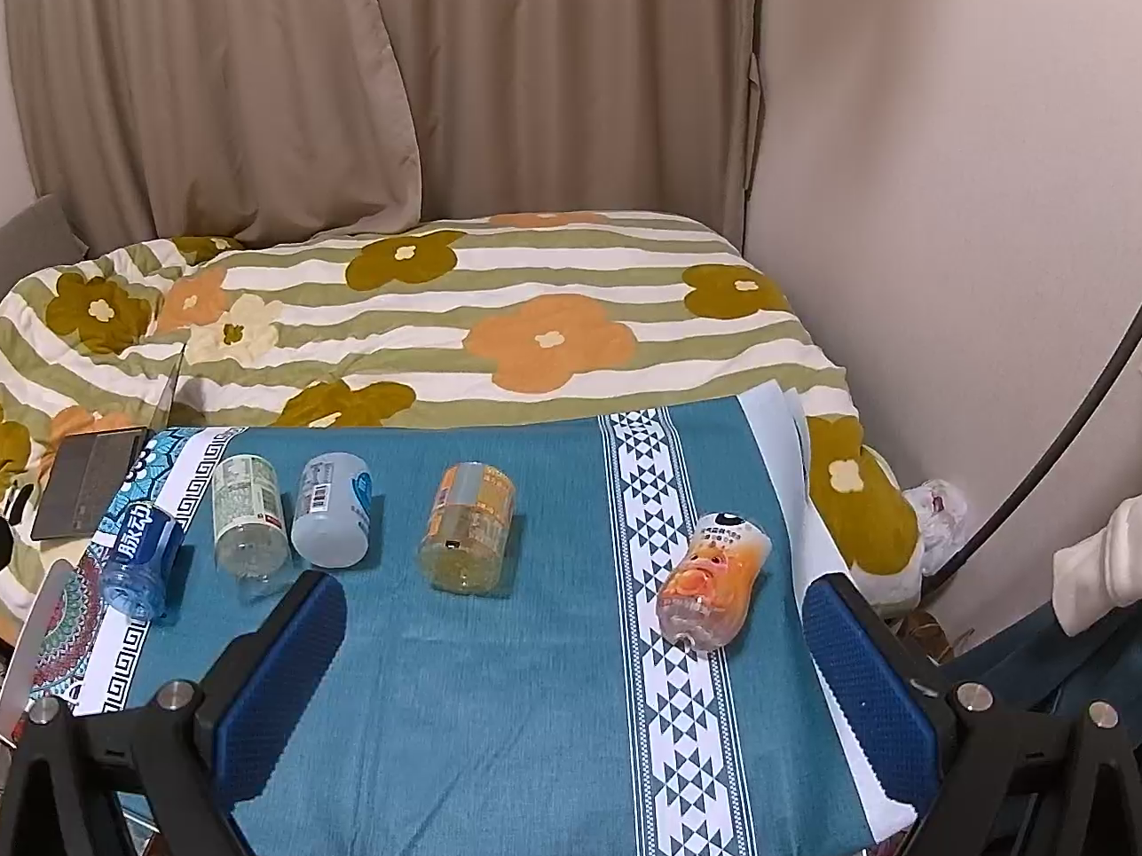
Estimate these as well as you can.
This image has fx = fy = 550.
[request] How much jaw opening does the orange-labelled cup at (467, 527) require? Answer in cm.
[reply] About 5.7 centimetres.
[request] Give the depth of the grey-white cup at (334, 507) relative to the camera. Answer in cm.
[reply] About 36.8 centimetres.
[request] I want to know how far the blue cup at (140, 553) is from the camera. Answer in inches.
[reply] About 12.9 inches.
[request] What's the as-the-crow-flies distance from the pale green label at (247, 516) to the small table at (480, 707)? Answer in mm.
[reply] About 221 millimetres.
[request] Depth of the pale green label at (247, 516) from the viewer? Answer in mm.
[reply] About 356 millimetres.
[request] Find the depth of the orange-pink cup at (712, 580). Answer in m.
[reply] About 0.323 metres.
